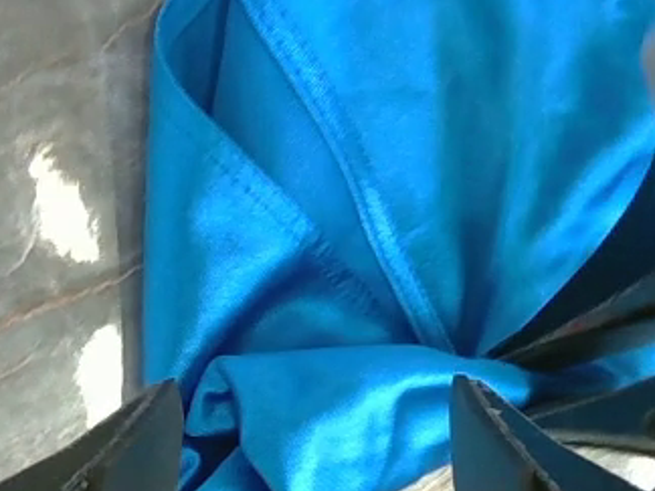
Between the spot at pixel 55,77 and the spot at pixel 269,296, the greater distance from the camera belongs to the spot at pixel 269,296.
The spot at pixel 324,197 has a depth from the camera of 21.5 centimeters.
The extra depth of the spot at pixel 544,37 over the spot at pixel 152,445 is 13.9 centimeters.
